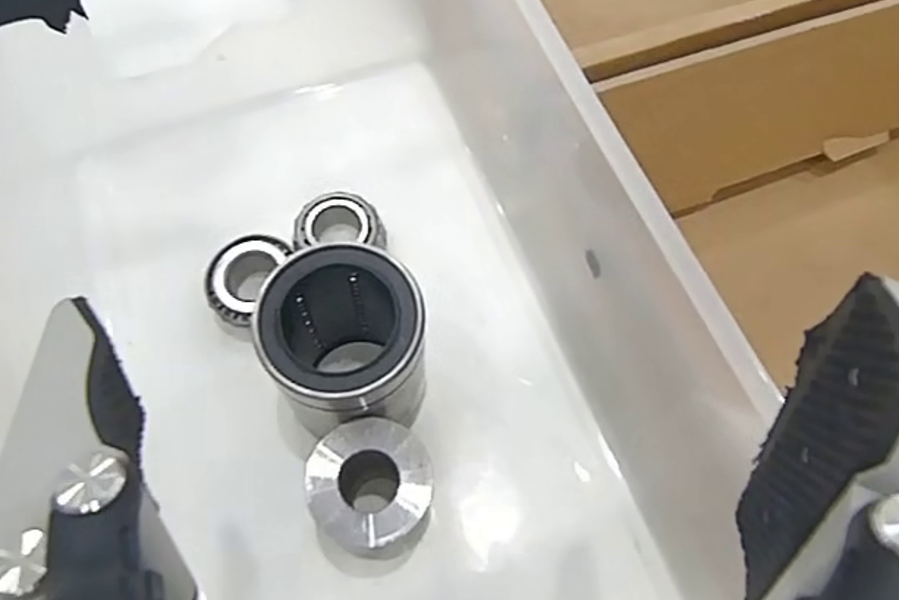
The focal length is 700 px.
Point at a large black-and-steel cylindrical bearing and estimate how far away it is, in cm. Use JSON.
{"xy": [342, 335], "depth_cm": 24.7}
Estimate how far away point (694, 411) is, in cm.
20.4
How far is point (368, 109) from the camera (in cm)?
32.6
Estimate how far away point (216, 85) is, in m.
0.31
